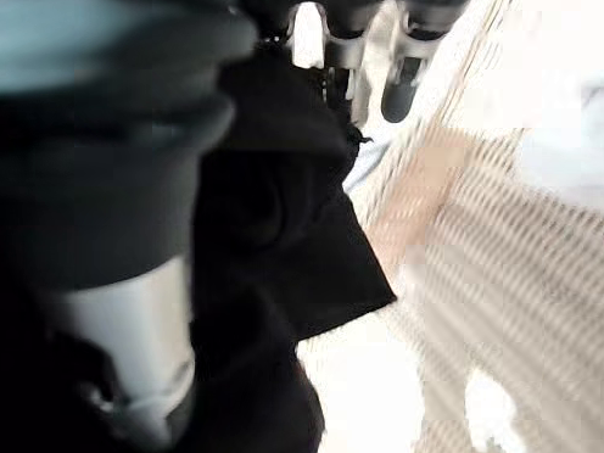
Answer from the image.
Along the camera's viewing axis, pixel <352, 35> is 14.5 cm out.
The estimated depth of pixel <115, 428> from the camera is 8.6 cm.
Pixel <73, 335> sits 7.7 cm from the camera.
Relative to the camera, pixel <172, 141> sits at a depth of 6.1 cm.
